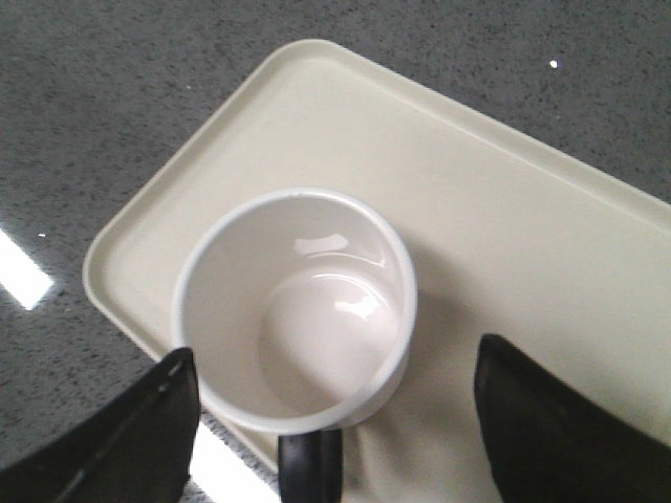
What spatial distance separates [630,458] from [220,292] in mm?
183

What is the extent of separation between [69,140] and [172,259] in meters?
0.13

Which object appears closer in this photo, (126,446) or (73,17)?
(126,446)

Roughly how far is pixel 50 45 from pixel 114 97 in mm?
84

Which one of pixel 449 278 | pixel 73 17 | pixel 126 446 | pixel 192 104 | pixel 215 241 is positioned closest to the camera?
pixel 126 446

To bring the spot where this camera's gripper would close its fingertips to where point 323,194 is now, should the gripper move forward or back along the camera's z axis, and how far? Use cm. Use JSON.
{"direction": "forward", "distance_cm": 10.0}

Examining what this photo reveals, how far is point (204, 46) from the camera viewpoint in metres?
0.38

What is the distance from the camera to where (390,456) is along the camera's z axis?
0.818 ft

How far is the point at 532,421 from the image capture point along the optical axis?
0.09 meters

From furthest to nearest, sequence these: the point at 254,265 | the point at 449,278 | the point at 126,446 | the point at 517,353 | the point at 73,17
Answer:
the point at 73,17 → the point at 449,278 → the point at 254,265 → the point at 517,353 → the point at 126,446

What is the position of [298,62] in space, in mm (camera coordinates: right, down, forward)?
(-23, -120, 352)

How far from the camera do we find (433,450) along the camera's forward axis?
24.8 centimetres

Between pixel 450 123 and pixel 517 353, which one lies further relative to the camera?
pixel 450 123

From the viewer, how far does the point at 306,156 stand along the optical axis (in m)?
0.32

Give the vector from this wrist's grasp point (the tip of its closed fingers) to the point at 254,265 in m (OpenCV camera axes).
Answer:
(-0.040, -0.019, 0.130)

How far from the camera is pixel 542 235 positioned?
11.05 inches

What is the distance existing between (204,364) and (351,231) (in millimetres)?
84

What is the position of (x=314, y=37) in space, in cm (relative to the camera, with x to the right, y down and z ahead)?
(-1.3, -14.2, 36.5)

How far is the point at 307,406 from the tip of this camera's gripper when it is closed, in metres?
0.16

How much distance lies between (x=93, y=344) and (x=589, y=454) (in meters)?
0.29

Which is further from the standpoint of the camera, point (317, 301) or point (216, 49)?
point (216, 49)

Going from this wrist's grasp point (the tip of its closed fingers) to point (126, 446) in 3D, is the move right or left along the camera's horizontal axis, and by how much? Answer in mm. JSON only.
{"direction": "left", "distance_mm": 34}

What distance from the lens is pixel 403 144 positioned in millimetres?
317

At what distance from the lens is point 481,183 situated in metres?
0.30

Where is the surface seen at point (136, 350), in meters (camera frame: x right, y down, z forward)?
(-0.110, 0.063, 0.293)

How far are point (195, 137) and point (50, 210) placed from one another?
10.7 centimetres

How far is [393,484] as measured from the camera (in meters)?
0.24
